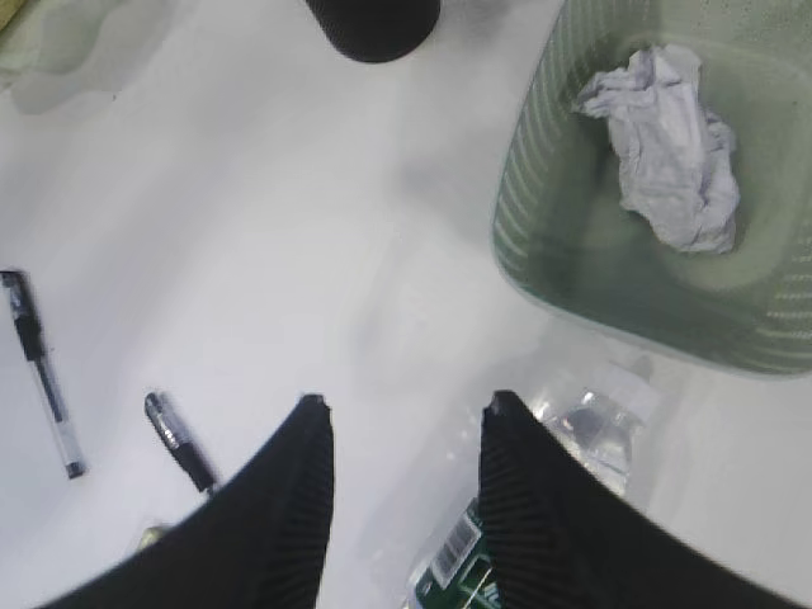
From the fingertips, the distance to the pen at pixel column 27, row 320 comes to 388 mm.
